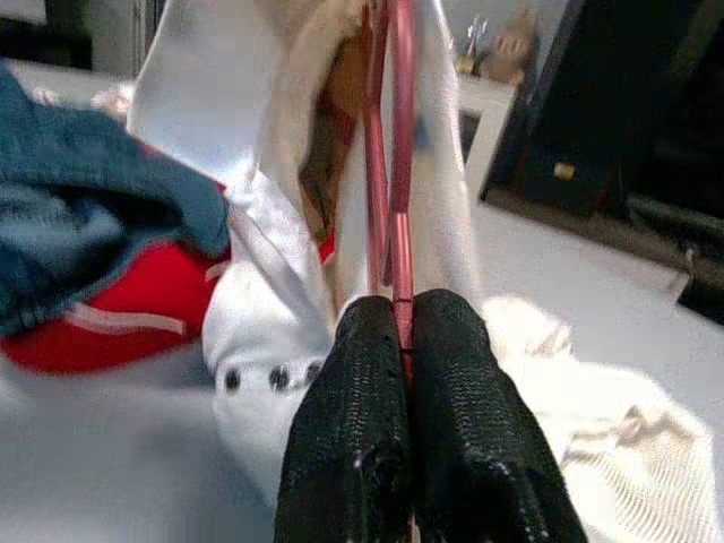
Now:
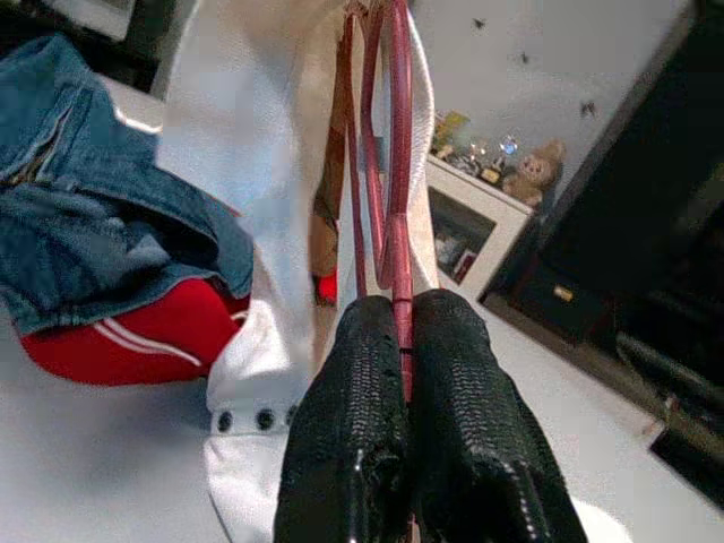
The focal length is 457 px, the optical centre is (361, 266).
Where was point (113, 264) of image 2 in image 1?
[64, 249]
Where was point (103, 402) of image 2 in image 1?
[101, 387]
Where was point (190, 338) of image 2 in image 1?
[168, 304]
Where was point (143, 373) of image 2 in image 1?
[132, 351]
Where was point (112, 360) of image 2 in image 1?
[95, 345]
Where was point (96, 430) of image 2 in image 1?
[99, 415]
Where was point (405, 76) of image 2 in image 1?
moved
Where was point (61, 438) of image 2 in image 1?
[64, 431]
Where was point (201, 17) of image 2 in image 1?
out of view
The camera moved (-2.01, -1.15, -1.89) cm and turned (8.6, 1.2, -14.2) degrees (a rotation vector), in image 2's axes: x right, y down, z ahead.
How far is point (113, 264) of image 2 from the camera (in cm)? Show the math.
Match in image 1: (64, 249)
Lens distortion: small
Corrected for the turn = (64, 249) rotated by (-8.6, -1.2, 14.2) degrees = (57, 243)
Disparity in x = 57 − 113 = -56 px
Pixels from centre = 57 − 361 = -304 px
Depth = (focal length × move right − pixels from centre × move ahead) ÷ disparity = (457 × (-2.01) − (-304) × (-1.89)) ÷ (-56) = (-918.57 − 574.56) ÷ (-56) = -1493.13 ÷ (-56) = 26.7 cm
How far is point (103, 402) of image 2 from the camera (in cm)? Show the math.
Match in image 1: (101, 387)
Lens distortion: small
Corrected for the turn = (101, 387) rotated by (-8.6, -1.2, 14.2) degrees = (45, 391)
Disparity in x = 45 − 103 = -58 px
Pixels from centre = 45 − 361 = -316 px
Depth = (focal length × move right − pixels from centre × move ahead) ÷ disparity = (457 × (-2.01) − (-316) × (-1.89)) ÷ (-58) = (-918.57 − 597.24) ÷ (-58) = -1515.81 ÷ (-58) = 26.1 cm
